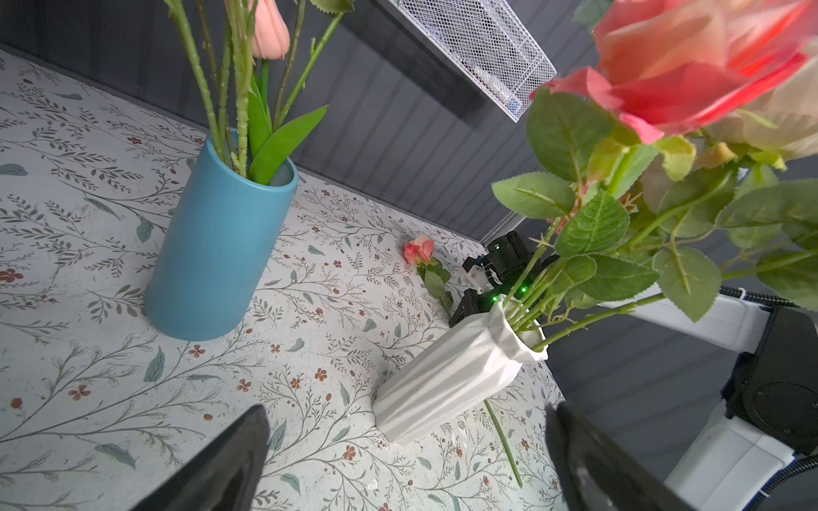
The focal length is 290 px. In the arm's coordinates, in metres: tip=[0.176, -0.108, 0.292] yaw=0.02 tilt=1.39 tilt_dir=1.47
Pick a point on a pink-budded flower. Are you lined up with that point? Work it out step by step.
Pink-budded flower: pixel (691, 57)
Where the gripper would land if lowered vertically: below the image
Offset right in the image ≈ 0.041 m
Offset up in the image ≈ 0.086 m
Image right, in the arm's axes = (cos(yaw), sin(yaw)) = (cos(0.02), sin(0.02)) = (1.000, 0.020)
Image up, in the arm's axes = (-sin(yaw), cos(yaw)) = (-0.020, 1.000)
Move = offset right * image right + offset up * image up = 0.041 * (1.000, 0.020) + 0.086 * (-0.020, 1.000) = (0.039, 0.087) m
Target = tip + move = (0.176, -0.108) + (0.039, 0.087) = (0.215, -0.021) m
Length of the move = sqrt(0.039^2 + 0.087^2) = 0.095 m
Lined up (within 0.02 m)? 0.095 >= 0.02, so no
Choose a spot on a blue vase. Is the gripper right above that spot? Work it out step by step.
Blue vase: pixel (231, 211)
Where the gripper would land if lowered vertically: below the image
Offset right in the image ≈ -0.103 m
Offset up in the image ≈ 0.157 m
Image right, in the arm's axes = (cos(yaw), sin(yaw)) = (cos(0.02), sin(0.02)) = (1.000, 0.020)
Image up, in the arm's axes = (-sin(yaw), cos(yaw)) = (-0.020, 1.000)
Move = offset right * image right + offset up * image up = -0.103 * (1.000, 0.020) + 0.157 * (-0.020, 1.000) = (-0.106, 0.155) m
Target = tip + move = (0.176, -0.108) + (-0.106, 0.155) = (0.070, 0.047) m
Length of the move = sqrt((-0.106)^2 + 0.155^2) = 0.188 m
Lined up (within 0.02 m)? 0.188 >= 0.02, so no
